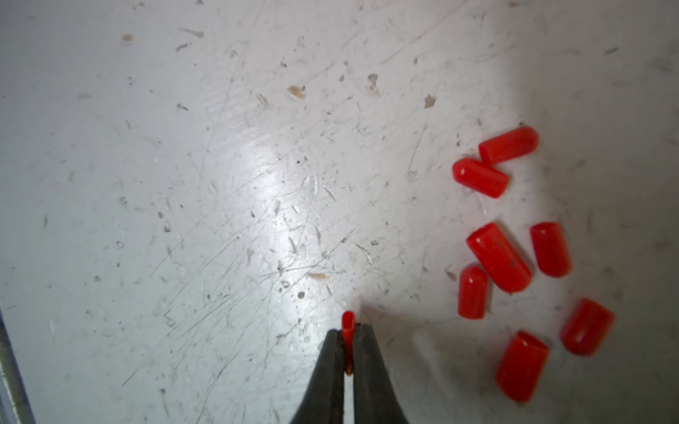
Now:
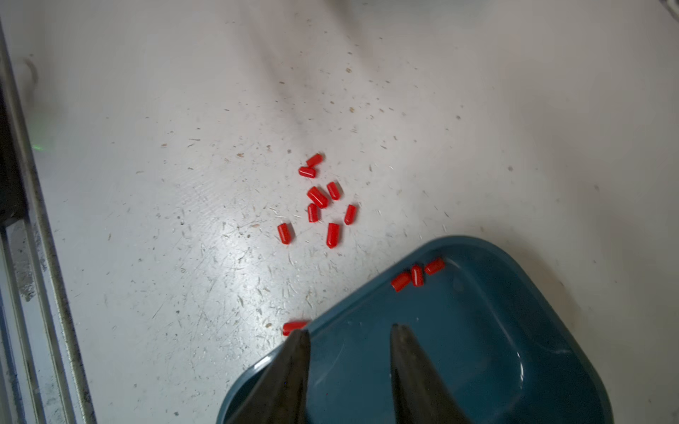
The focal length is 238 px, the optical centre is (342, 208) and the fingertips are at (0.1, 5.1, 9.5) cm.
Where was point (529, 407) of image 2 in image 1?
out of view
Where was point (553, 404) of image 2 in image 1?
out of view
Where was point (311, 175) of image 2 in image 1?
[486, 187]
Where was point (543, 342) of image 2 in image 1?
out of view
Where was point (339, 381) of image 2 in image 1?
out of view
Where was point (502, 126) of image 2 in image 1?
out of view
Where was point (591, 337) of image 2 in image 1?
out of view
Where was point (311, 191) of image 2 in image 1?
[481, 234]
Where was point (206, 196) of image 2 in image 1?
[215, 182]
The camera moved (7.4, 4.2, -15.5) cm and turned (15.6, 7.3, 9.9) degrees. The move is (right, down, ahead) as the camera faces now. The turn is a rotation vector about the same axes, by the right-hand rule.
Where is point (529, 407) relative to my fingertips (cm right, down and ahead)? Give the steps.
In image 1: out of view, so can't triangulate
Depth ~ 20.0 cm
Right of the camera ~ 15.7 cm
Down from the camera ~ 15.6 cm
From the fingertips = (right, down, depth) - fingertips = (15.7, 15.6, 20.0) - (0.1, 5.1, 9.5) = (15.6, 10.5, 10.5) cm
Is that point where the fingertips would close? no
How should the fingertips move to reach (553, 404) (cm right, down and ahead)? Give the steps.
In image 1: out of view, so can't triangulate
Depth ~ 18.7 cm
Right of the camera ~ 16.6 cm
Down from the camera ~ 14.4 cm
From the fingertips = (right, down, depth) - fingertips = (16.6, 14.4, 18.7) - (0.1, 5.1, 9.5) = (16.5, 9.3, 9.2) cm
Is that point where the fingertips would close? no
